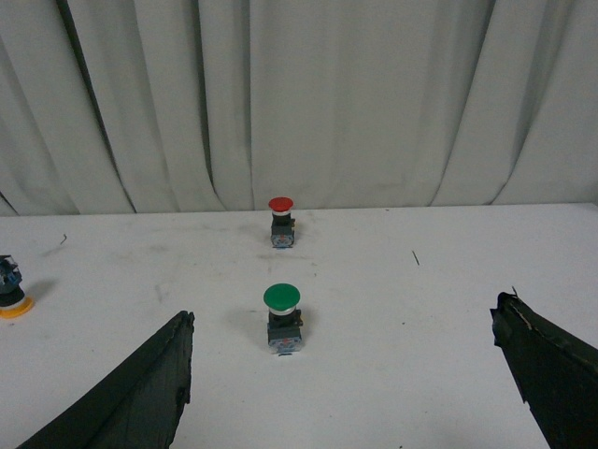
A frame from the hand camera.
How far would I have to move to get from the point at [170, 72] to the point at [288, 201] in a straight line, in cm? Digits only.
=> 25.4
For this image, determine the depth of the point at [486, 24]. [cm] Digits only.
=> 52.2
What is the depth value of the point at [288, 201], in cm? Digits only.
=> 57.3
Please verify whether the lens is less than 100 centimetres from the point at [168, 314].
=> Yes.
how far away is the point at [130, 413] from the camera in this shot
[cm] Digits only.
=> 7.0
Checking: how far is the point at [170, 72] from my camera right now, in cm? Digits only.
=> 53.6
